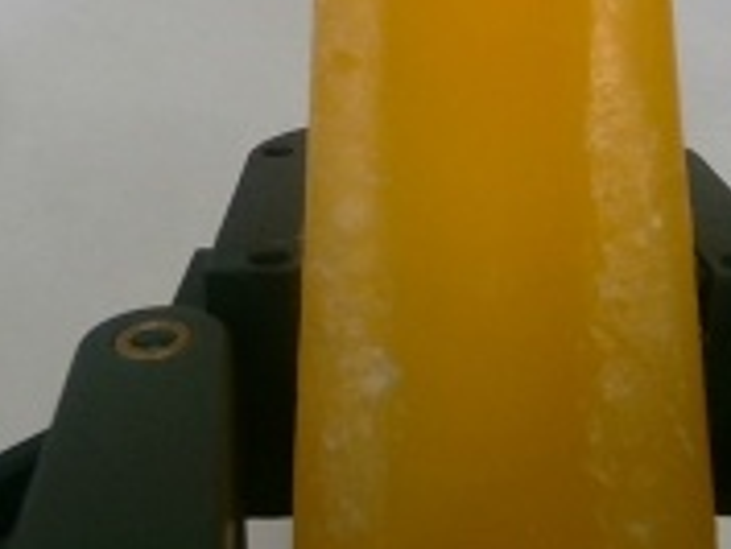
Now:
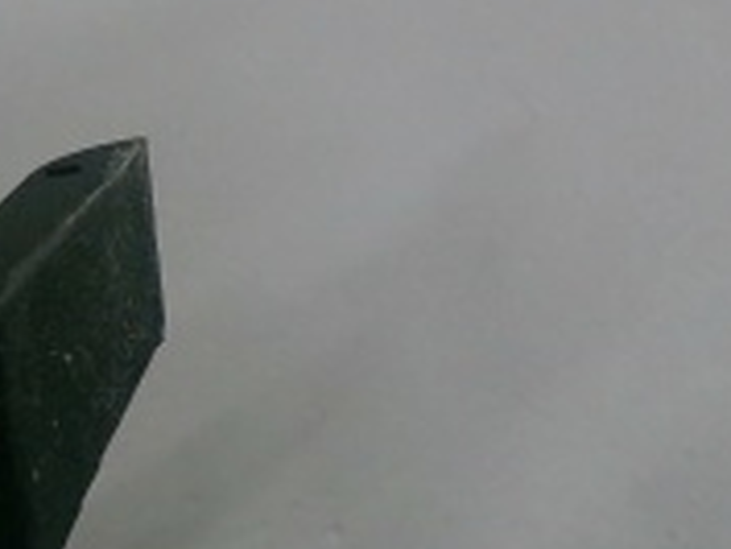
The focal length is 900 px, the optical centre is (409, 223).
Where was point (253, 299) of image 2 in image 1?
hidden
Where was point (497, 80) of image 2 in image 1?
hidden
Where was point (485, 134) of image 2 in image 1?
hidden
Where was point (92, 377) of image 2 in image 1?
on the gripper
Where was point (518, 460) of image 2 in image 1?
out of view
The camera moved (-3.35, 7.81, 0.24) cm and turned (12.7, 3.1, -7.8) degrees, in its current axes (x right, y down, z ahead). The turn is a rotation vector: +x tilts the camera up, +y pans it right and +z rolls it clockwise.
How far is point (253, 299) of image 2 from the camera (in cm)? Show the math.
Same point in image 1: hidden, so can't triangulate
Depth ≈ 15.9 cm
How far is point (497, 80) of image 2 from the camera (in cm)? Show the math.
Same point in image 1: hidden, so can't triangulate
Depth ≈ 19.3 cm
